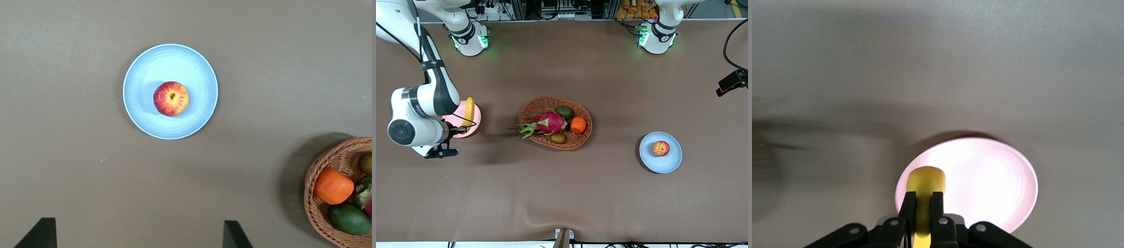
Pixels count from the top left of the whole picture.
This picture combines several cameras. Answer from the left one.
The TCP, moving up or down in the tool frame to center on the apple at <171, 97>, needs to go 90 mm up.
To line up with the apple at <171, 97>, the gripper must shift right.
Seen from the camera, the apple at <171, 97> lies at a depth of 553 mm.
